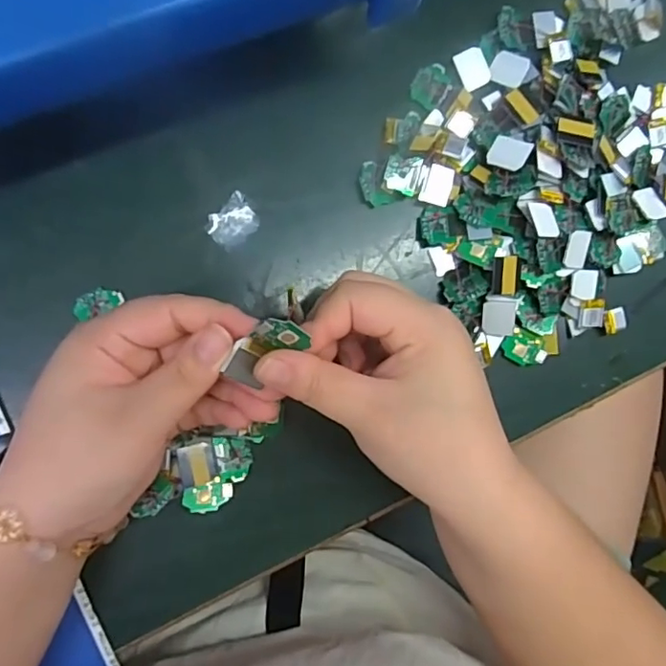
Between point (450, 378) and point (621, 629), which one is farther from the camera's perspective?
point (621, 629)

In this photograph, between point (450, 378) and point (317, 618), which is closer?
point (450, 378)

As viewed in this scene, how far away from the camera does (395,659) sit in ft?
0.884

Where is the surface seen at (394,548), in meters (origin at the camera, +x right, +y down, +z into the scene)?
(0.047, 0.163, 0.423)

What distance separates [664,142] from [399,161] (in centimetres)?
17.0

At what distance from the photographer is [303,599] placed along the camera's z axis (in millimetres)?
361

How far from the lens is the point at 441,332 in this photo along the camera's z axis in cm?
23.3

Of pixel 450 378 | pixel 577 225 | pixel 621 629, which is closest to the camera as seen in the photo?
pixel 450 378

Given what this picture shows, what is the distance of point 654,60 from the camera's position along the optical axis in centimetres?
34.9

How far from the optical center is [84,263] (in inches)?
11.72

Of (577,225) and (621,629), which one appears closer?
(621,629)

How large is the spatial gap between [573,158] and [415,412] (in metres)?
0.194

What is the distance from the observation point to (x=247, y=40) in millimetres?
306

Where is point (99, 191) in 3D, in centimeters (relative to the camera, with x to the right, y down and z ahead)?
(-12.4, -7.5, 29.8)

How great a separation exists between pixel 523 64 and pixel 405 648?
0.327 m

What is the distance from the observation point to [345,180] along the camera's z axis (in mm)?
320

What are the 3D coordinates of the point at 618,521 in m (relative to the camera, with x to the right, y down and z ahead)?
(0.223, 0.148, 0.438)

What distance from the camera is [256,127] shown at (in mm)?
309

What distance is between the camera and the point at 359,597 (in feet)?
1.201

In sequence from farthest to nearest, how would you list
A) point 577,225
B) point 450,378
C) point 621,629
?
1. point 577,225
2. point 621,629
3. point 450,378

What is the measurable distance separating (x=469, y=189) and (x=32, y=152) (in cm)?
23.7

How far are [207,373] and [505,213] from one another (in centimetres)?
19.4

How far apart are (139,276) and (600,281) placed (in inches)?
10.60
